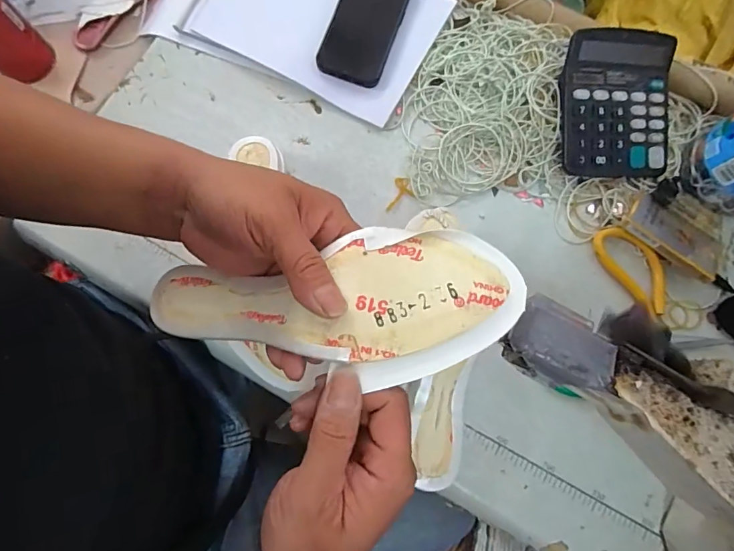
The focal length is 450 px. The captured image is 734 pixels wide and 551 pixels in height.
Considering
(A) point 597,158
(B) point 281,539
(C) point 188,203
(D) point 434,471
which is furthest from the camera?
(A) point 597,158

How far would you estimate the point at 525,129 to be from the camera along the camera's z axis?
0.483 metres

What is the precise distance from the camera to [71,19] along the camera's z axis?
55.4 centimetres

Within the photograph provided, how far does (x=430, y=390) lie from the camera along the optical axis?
1.266ft

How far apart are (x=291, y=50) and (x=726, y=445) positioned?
527 mm

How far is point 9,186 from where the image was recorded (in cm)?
30.1

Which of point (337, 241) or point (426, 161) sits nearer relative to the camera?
point (337, 241)

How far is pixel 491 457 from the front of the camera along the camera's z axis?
425mm

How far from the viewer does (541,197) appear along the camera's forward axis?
484 mm

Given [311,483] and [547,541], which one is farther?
[547,541]

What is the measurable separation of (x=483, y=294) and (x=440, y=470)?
0.194 m

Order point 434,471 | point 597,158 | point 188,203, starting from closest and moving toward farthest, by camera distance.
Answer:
1. point 188,203
2. point 434,471
3. point 597,158

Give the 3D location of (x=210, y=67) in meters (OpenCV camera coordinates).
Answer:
(-0.185, -0.245, 0.526)

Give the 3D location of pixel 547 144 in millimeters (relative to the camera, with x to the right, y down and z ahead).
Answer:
(194, -141, 481)

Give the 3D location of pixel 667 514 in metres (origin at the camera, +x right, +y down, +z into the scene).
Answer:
(0.278, 0.221, 0.413)

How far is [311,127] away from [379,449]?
0.379 meters

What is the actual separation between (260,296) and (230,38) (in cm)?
37.4

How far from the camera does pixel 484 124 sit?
484mm

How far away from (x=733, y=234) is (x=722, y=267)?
3.9 centimetres

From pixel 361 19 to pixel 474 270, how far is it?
0.381 meters

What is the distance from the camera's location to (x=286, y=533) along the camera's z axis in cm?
22.8

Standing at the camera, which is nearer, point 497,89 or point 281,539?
point 281,539

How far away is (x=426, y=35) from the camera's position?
0.516 meters
